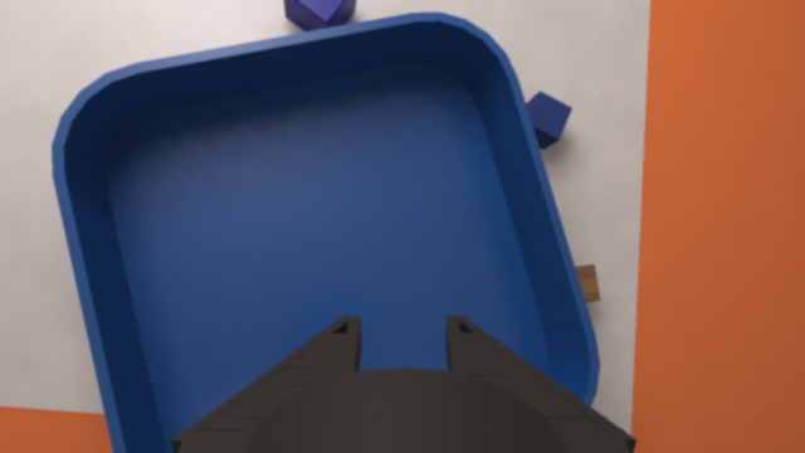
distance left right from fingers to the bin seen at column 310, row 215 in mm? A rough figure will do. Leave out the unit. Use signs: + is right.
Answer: -72
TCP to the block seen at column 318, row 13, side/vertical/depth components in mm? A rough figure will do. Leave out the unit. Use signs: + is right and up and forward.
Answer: (-62, 56, 302)
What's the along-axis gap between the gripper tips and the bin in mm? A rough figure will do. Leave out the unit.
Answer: 249
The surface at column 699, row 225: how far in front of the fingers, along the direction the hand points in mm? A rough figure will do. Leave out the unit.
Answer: 295
